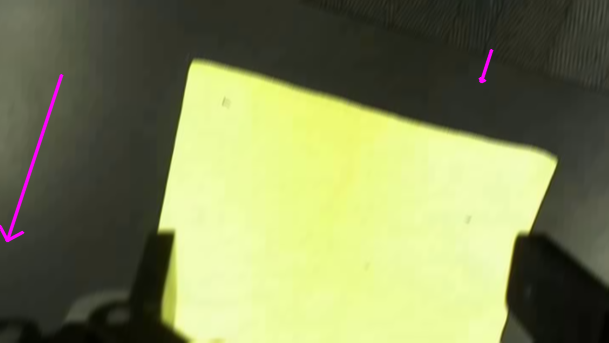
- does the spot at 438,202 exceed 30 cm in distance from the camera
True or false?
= true
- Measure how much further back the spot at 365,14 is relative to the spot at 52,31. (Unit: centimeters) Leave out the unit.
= 61.2
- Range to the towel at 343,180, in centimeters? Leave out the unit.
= 64.1
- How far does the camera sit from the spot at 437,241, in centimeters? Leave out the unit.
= 64.2
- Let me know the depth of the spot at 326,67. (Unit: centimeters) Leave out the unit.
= 62.1
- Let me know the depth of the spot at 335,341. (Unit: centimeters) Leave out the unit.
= 67.4
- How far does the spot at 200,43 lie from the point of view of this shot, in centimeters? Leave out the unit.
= 63.2
